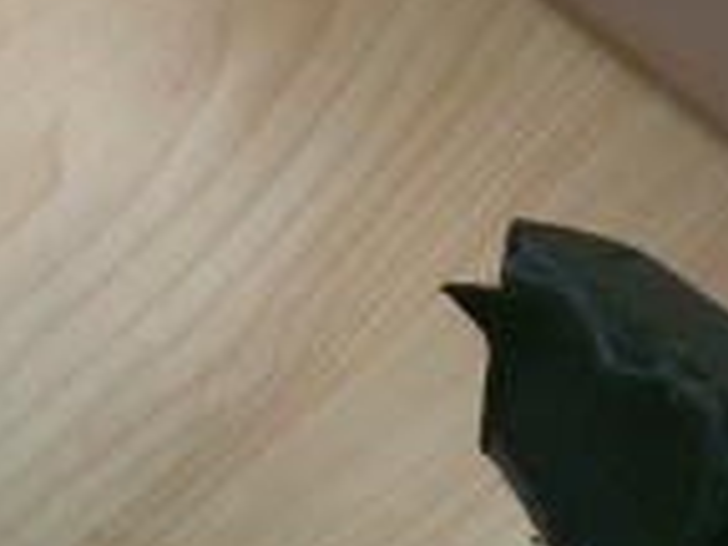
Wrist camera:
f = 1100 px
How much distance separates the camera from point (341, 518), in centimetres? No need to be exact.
21
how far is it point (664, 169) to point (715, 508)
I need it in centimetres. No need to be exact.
19
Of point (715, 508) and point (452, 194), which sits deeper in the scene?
point (452, 194)
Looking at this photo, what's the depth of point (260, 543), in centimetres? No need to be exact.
20
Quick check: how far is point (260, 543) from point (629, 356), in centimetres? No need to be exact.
13
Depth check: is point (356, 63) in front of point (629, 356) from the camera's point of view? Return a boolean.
false
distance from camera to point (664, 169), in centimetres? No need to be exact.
26
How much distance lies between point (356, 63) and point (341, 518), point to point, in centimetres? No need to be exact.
10
